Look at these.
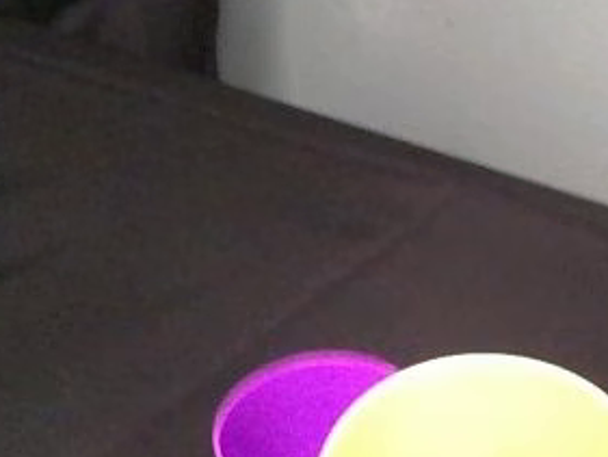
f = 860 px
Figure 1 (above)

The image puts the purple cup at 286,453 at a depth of 29 cm.
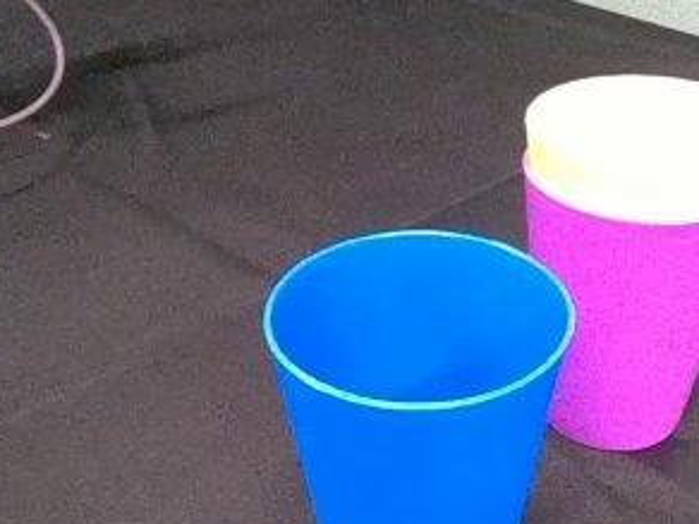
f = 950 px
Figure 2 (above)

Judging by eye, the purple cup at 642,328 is 24 cm from the camera.
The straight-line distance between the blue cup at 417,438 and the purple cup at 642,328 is 9 cm.
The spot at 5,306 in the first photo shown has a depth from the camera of 47 cm.
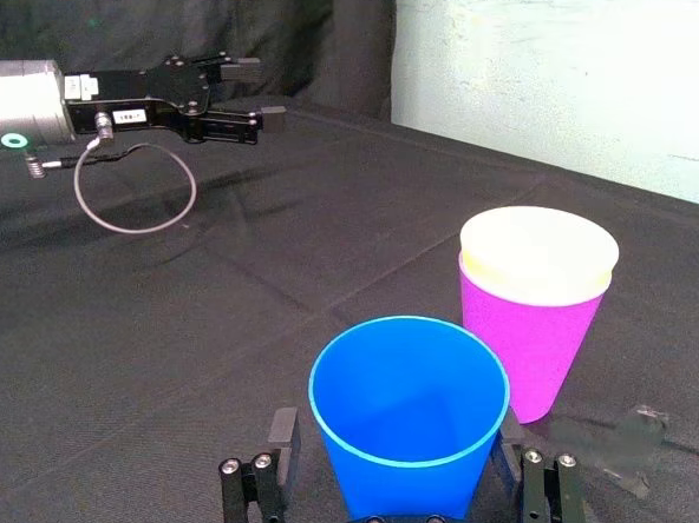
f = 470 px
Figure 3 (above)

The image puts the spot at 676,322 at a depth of 28 cm.
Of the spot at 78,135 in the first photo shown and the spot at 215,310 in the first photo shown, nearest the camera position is the spot at 215,310 in the first photo shown.
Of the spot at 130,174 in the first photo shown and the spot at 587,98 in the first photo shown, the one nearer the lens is the spot at 130,174 in the first photo shown.
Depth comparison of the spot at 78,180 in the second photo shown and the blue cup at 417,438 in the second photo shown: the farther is the spot at 78,180 in the second photo shown.
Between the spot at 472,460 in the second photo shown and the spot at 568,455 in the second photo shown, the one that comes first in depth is the spot at 472,460 in the second photo shown.
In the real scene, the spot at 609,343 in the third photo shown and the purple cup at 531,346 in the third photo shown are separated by 12 cm, point to point.
